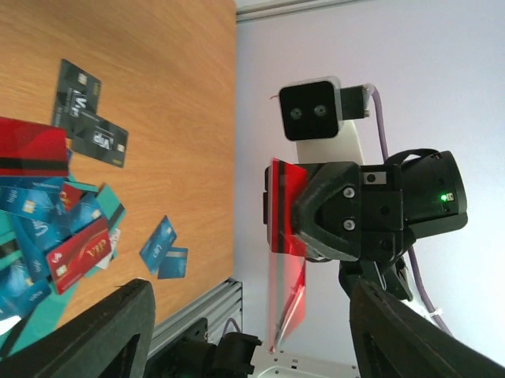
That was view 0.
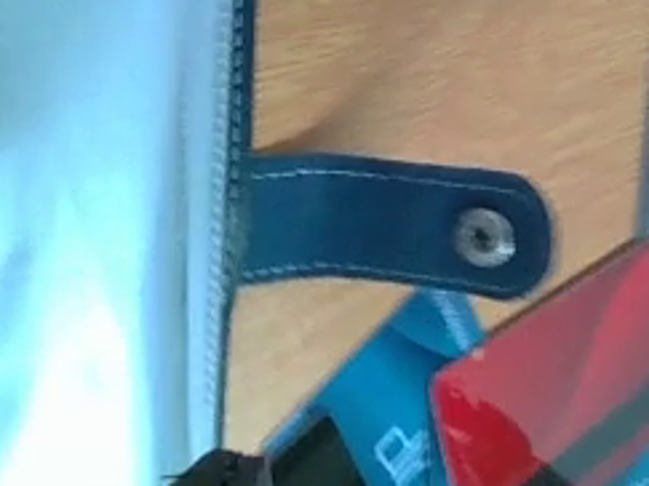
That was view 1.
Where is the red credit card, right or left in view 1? right
